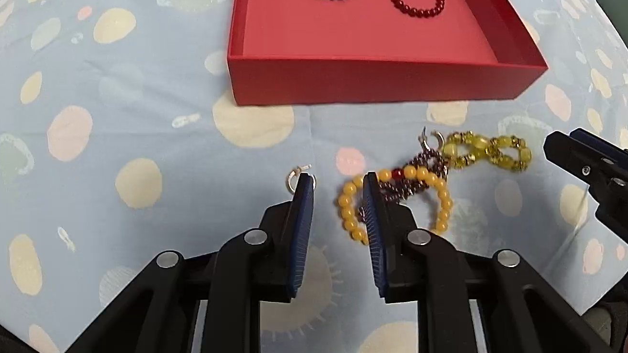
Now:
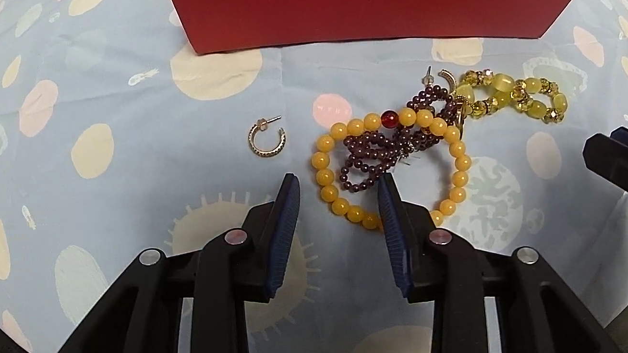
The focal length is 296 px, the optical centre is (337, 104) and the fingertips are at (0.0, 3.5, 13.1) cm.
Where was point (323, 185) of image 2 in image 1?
[346, 218]
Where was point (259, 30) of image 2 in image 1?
[294, 93]
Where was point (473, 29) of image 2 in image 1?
[461, 94]
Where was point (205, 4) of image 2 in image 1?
[253, 72]
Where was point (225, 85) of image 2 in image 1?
[265, 136]
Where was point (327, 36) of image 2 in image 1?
[346, 99]
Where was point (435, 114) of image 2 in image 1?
[429, 169]
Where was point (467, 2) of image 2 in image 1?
[459, 79]
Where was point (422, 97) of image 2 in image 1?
[420, 157]
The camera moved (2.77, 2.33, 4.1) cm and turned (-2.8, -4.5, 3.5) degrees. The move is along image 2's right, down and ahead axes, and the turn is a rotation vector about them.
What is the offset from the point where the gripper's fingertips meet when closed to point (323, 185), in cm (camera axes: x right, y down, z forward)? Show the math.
In image 1: (346, 218)
Lens distortion: small
Without the rotation = (346, 218) rotated by (2.8, 4.5, -3.5) degrees = (375, 201)
Parallax in x = 375 − 323 = 52 px
Pixels from centre = 375 − 337 = 38 px
Depth = (focal length × move right − pixels from centre × move ahead) / parallax = (296 × 2.77 − 38 × 4.1) / 52 = (819.92 − 155.8) / 52 = 664.12 / 52 = 12.8 cm
Right of the camera = (x − centre x) × depth / focal length = (323 − 337) × 12.8 / 296 = -0.6 cm
Down from the camera = (y − centre y) × depth / focal length = (185 − 104) × 12.8 / 296 = 3.5 cm
From the fingertips = (right, down, depth) − fingertips = (-0.6, 3.5, 12.8) − (0.0, 3.5, 13.1) = (-0.6, 0.0, -0.3) cm
Between the fingers? yes
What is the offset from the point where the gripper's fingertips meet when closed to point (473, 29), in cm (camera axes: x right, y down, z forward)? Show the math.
In image 1: (461, 94)
Lens distortion: too large to triangulate
Depth by eye ≈ 16.7 cm
Right of the camera ≈ 8.5 cm
Down from the camera ≈ -4.7 cm
From the fingertips = (right, down, depth) − fingertips = (8.5, -4.7, 16.7) − (0.0, 3.5, 13.1) = (8.5, -8.2, 3.6) cm
Between the fingers? no
